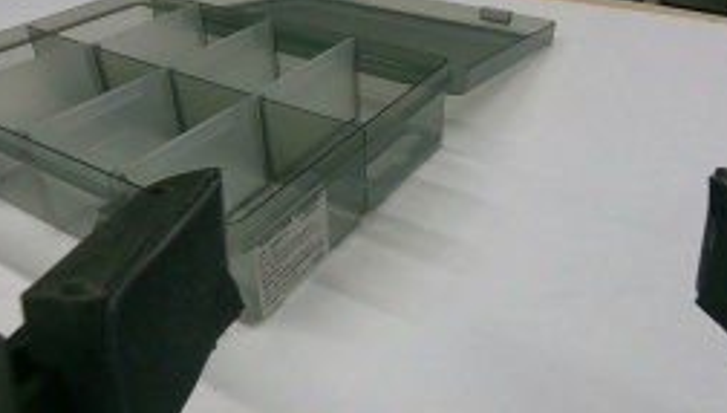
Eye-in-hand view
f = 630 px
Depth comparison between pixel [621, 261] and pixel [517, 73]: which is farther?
pixel [517, 73]
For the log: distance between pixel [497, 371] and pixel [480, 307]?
2.5 cm
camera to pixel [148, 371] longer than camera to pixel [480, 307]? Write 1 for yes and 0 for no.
0
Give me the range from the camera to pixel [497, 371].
18.0 cm
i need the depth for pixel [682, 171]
25.5 cm
